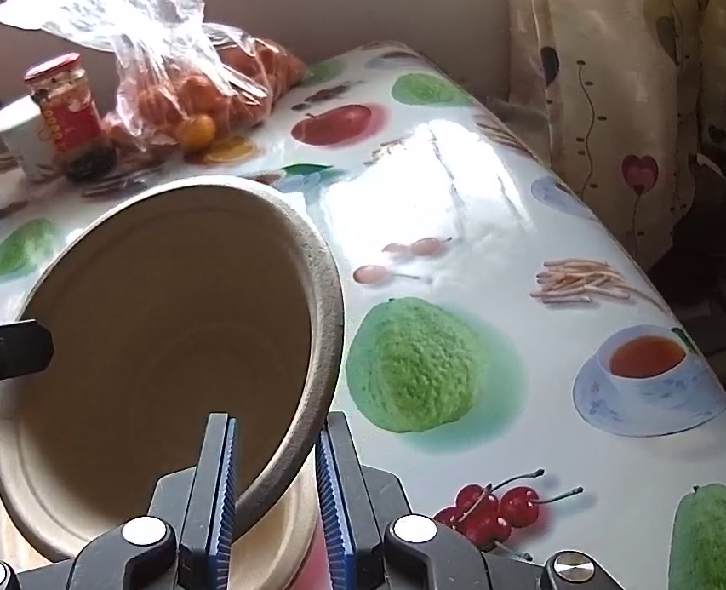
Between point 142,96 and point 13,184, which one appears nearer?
point 142,96

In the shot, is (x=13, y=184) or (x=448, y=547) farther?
(x=13, y=184)

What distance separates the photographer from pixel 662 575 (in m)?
0.168

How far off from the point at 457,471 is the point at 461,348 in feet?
0.237

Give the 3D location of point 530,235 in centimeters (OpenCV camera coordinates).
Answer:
(11.2, -3.8, 33.3)

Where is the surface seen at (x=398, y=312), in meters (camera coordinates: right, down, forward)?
(0.021, 0.010, 0.303)

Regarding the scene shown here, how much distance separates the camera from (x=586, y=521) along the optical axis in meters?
0.194

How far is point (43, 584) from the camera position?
0.061 meters

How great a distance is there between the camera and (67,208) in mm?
462

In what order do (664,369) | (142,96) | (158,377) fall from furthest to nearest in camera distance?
1. (142,96)
2. (664,369)
3. (158,377)

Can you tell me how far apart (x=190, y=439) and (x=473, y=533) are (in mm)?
123

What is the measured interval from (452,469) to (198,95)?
1.429ft

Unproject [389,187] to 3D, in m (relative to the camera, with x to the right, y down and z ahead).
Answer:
(0.022, -0.083, 0.402)

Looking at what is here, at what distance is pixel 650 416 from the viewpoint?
0.223m

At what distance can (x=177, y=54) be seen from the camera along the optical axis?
493 millimetres

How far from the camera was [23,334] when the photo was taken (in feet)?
0.494

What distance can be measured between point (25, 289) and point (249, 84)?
0.312 meters

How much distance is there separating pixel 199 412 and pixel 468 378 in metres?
0.140

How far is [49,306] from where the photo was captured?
6.57 inches

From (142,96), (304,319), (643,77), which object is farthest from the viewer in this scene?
(142,96)

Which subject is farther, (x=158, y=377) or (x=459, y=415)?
(x=459, y=415)

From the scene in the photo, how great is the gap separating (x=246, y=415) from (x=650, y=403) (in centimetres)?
19.2

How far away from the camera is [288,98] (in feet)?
1.931
